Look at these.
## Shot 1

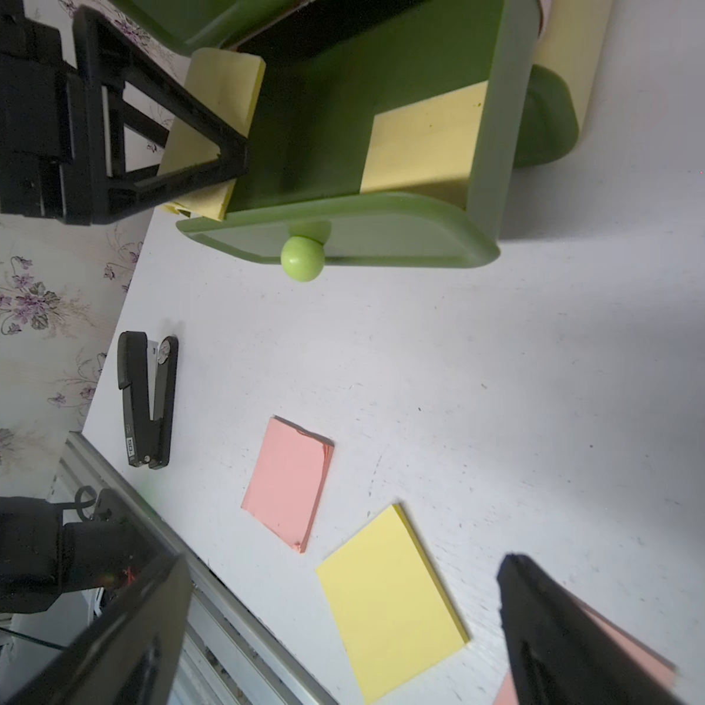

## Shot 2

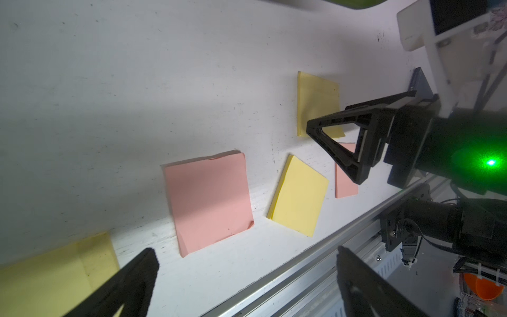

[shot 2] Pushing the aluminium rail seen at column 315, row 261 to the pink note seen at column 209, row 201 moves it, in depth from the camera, closer
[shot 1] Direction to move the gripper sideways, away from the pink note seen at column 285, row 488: right.
